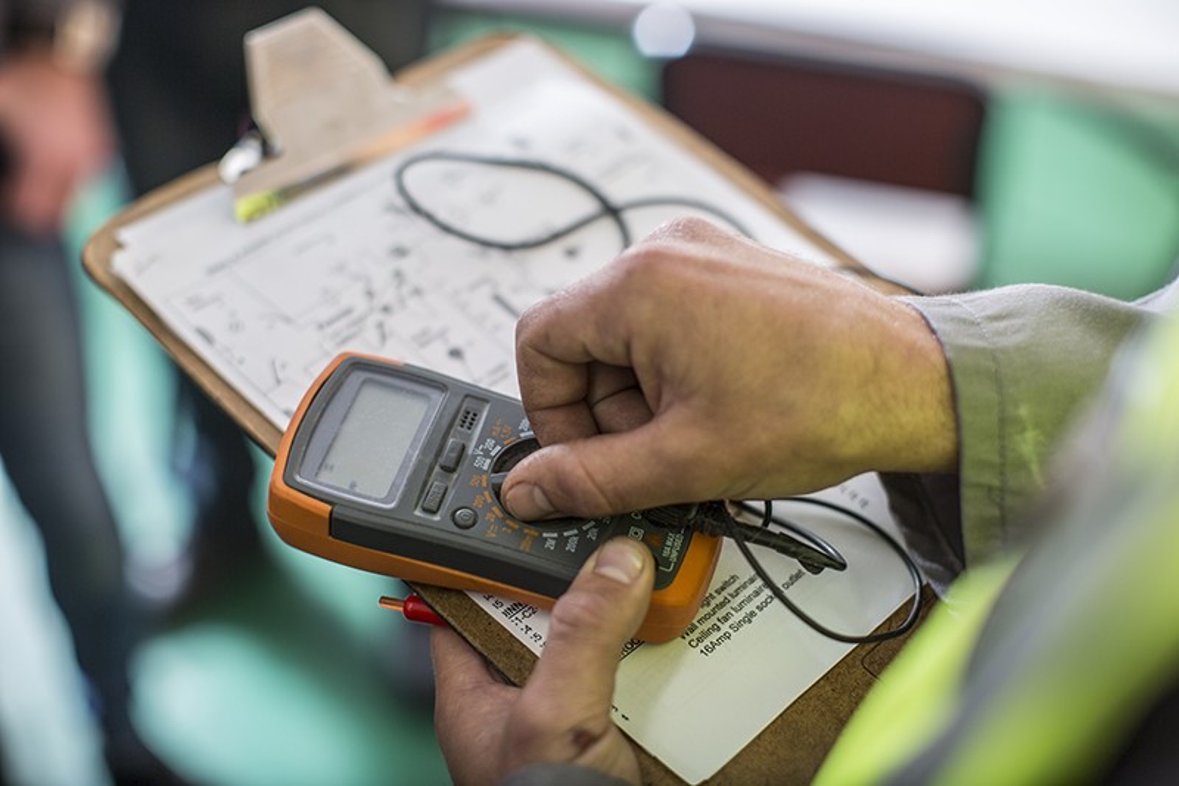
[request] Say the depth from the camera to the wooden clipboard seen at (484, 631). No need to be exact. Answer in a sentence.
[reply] Relative to the camera, the wooden clipboard seen at (484, 631) sits at a depth of 58 centimeters.
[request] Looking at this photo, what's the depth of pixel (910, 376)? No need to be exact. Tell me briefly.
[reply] Pixel (910, 376) appears at a camera distance of 56 centimeters.
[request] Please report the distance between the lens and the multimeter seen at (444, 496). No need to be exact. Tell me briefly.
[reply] The multimeter seen at (444, 496) sits 58 centimeters from the camera.
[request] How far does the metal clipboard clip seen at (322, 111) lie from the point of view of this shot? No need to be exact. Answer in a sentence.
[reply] The range from the camera to the metal clipboard clip seen at (322, 111) is 72 centimeters.
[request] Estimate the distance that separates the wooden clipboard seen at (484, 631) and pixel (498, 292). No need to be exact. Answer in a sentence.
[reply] Going straight from the wooden clipboard seen at (484, 631) to pixel (498, 292) covers 15 centimeters.
